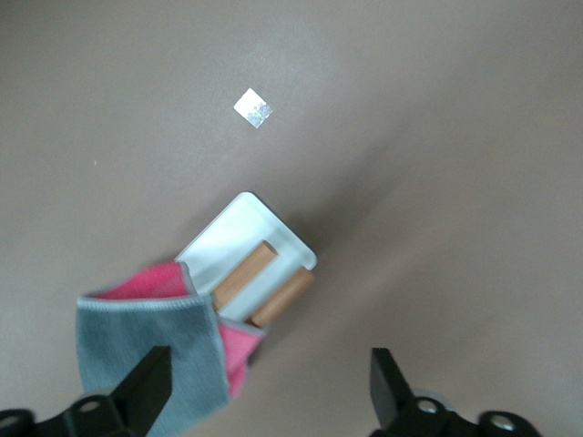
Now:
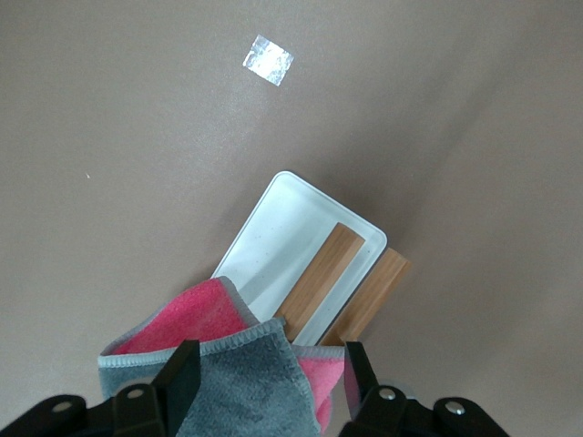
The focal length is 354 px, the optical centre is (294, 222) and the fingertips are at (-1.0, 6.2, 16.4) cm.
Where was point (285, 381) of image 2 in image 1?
[206, 337]
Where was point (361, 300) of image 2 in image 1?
[273, 296]
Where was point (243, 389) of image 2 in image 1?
[177, 336]
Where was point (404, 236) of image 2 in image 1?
[329, 259]
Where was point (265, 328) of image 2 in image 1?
[201, 300]
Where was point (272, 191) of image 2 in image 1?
[234, 205]
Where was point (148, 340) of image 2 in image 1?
[118, 293]
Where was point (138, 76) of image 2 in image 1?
[152, 97]
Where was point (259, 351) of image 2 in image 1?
[193, 314]
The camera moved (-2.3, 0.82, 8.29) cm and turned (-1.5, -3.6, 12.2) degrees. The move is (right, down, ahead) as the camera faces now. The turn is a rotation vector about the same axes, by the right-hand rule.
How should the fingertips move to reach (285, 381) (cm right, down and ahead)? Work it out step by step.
In image 1: (206, 337)
Lens distortion: small
Without the rotation = (206, 337) rotated by (1.5, 3.6, -12.2) degrees = (254, 339)
Parallax in y = 339 - 381 = -42 px
Pixels from centre = 339 - 222 = 117 px
Depth = (focal length * move down - pixels from centre * move ahead) / parallax = (354 * 0.82 - 117 * 8.29) / (-42) = (290.28 - 969.93) / (-42) = -679.65 / (-42) = 16.2 cm
Right of the camera = (x - centre x) * depth / focal length = (285 - 294) * 16.2 / 354 = -0.4 cm
Down from the camera = (y - centre y) * depth / focal length = (381 - 222) * 16.2 / 354 = 7.3 cm
Offset = (right, down, depth) - fingertips = (-0.4, 7.3, 16.2) - (-1.0, 6.2, 16.4) = (0.6, 1.1, -0.2) cm
Between the fingers? maybe
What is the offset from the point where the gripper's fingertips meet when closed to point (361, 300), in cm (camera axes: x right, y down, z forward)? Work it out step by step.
In image 1: (273, 296)
Lens distortion: small
Without the rotation = (273, 296) rotated by (1.5, 3.6, -12.2) degrees = (310, 287)
Parallax in x = 310 - 361 = -51 px
Pixels from centre = 310 - 294 = 16 px
Depth = (focal length * move right - pixels from centre * move ahead) / parallax = (354 * (-2.3) - 16 * 8.29) / (-51) = (-814.2 - 132.64) / (-51) = -946.84 / (-51) = 18.6 cm
Right of the camera = (x - centre x) * depth / focal length = (361 - 294) * 18.6 / 354 = 3.5 cm
Down from the camera = (y - centre y) * depth / focal length = (300 - 222) * 18.6 / 354 = 4.1 cm
Offset = (right, down, depth) - fingertips = (3.5, 4.1, 18.6) - (-1.0, 6.2, 16.4) = (4.5, -2.1, 2.2) cm
Between the fingers? no
